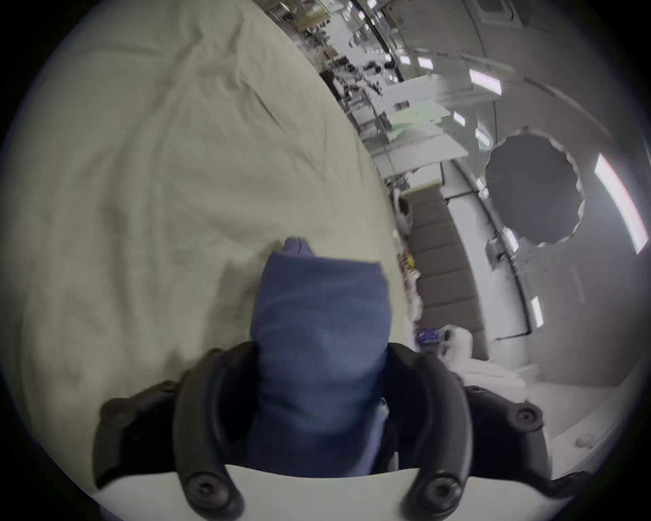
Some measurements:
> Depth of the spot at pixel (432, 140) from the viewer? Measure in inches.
Approx. 104.6 in
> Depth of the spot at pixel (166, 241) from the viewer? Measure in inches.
Approx. 2.6 in
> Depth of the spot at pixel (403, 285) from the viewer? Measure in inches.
Approx. 26.0 in
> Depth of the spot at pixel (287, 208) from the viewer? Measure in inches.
Approx. 5.9 in
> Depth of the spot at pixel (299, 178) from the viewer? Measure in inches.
Approx. 7.1 in
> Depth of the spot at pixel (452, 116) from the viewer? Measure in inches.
Approx. 172.4 in
